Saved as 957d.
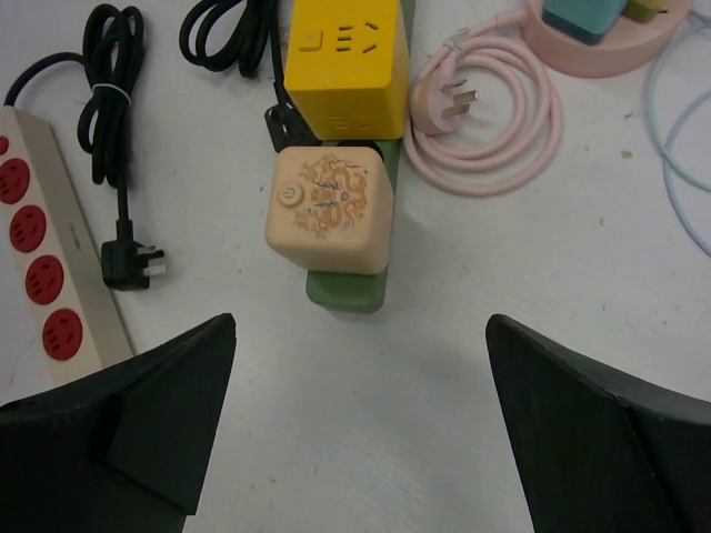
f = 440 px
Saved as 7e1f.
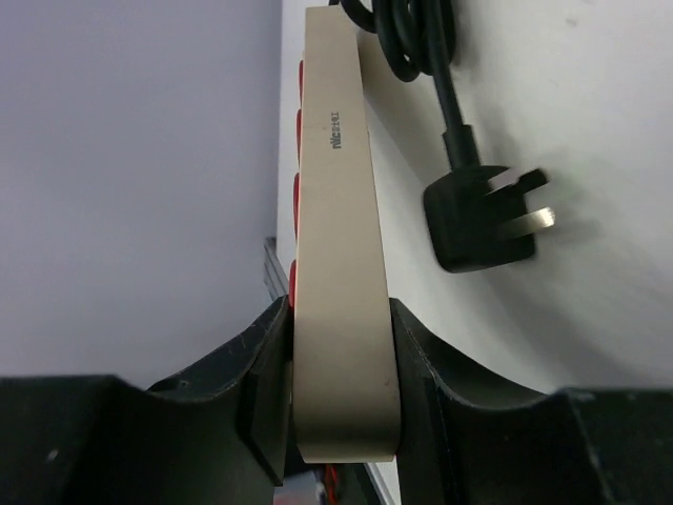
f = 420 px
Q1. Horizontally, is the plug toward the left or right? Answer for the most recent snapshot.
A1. right

